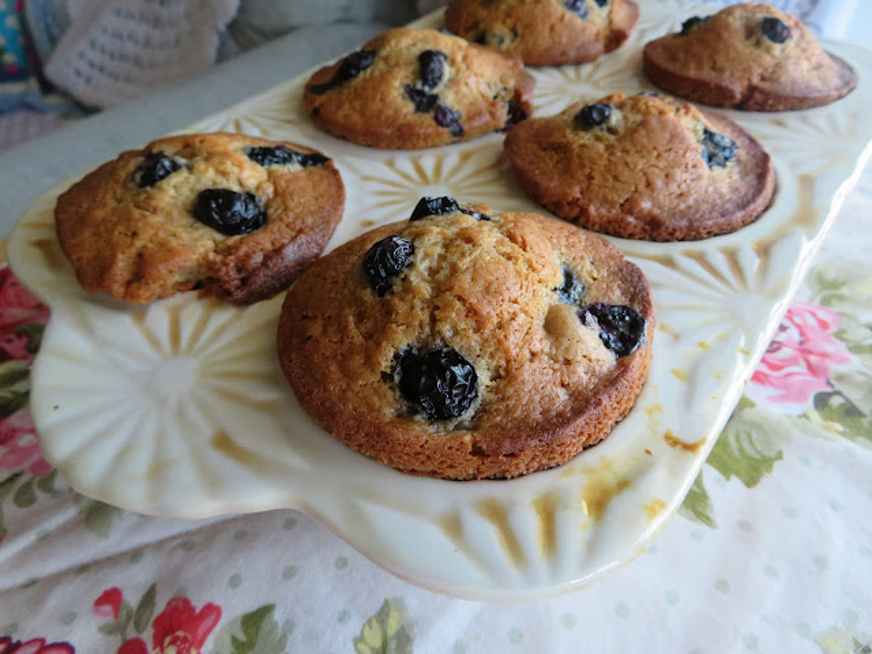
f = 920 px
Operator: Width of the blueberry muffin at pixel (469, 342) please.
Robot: 7.3 centimetres
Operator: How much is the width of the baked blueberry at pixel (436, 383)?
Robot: 1.6 centimetres
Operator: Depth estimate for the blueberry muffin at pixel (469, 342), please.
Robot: 17.8 centimetres
